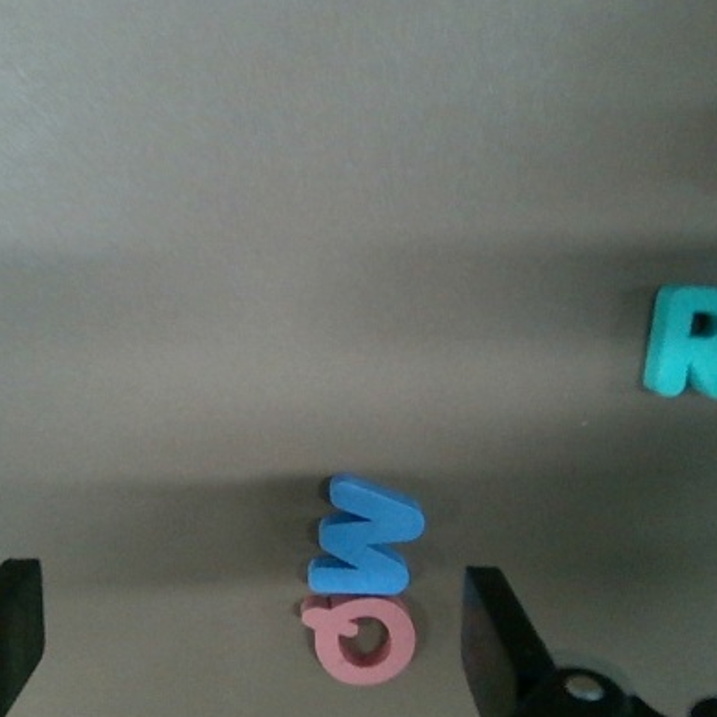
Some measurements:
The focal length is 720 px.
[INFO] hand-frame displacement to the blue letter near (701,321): 13.4cm right, then 6.0cm up, then 6.0cm forward.
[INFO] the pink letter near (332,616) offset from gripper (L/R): 2.1cm right.
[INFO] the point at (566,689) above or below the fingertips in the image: Below.
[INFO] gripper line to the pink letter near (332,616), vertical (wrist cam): 3.6cm down.
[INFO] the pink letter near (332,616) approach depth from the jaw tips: 6.3cm.
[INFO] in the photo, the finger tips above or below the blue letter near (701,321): Below.
